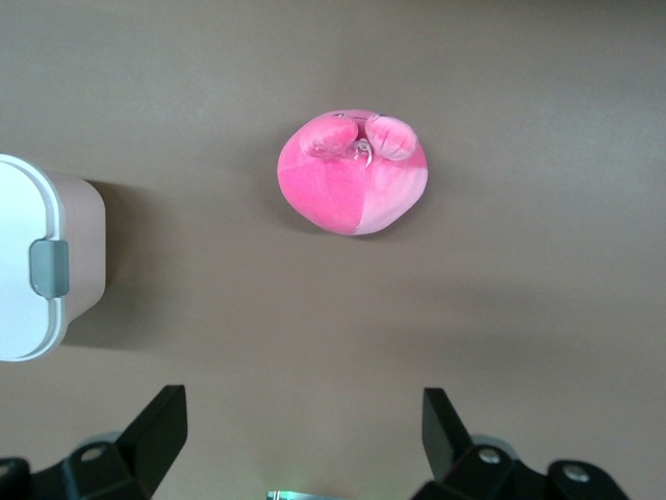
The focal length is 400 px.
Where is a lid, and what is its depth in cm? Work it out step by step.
Pixel: (33, 245)
Edge pixels: (34, 167), (34, 356)
Size in pixels = 356 − 167 = 189 px
True size ≈ 22.1 cm
Depth = focal length × true size ÷ size in pixels = 400 × 22.1 ÷ 189 = 46.8 cm
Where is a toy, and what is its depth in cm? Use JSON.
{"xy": [352, 171], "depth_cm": 42.9}
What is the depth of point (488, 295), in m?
0.608
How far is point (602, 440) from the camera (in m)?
0.650
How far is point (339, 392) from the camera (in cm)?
64.1
